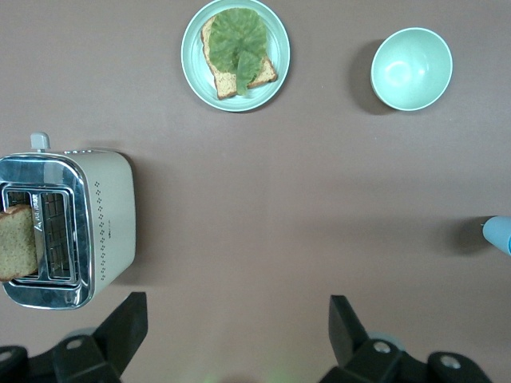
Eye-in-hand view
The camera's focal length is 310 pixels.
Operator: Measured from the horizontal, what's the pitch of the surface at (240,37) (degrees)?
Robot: 3 degrees
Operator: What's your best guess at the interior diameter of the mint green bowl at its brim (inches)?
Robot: 5 inches
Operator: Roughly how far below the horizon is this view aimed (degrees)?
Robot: 80 degrees
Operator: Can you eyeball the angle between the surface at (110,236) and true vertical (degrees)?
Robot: 1 degree
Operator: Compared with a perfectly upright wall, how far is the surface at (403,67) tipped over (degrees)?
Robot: 84 degrees
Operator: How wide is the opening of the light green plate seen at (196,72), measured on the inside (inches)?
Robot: 7 inches
